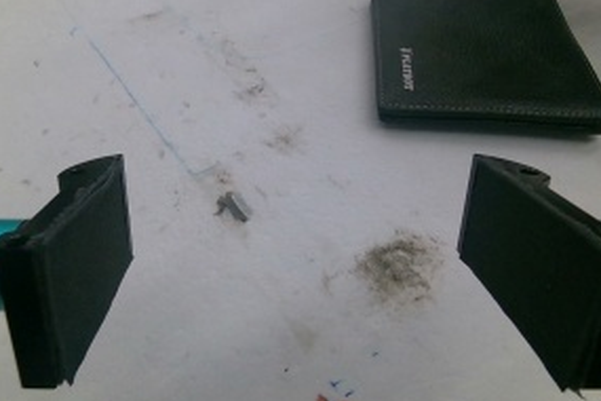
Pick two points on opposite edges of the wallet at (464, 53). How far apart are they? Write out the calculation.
True span ≈ 9.9 cm
Endpoints: (373, 48), (588, 60)
Apparent span = sqrt((588 - 373)^2 + (60 - 48)^2) = 215 px
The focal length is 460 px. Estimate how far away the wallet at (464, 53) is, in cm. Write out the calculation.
Depth = focal length * true span / apparent span = 460 * 9.9 / 215 = 21.2 cm
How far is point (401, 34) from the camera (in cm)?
23.5
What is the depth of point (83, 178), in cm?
9.2
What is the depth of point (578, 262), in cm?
7.1
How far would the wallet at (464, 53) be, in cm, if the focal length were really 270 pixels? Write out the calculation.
Depth = focal length * true span / apparent span = 270 * 9.9 / 215 = 12.4 cm
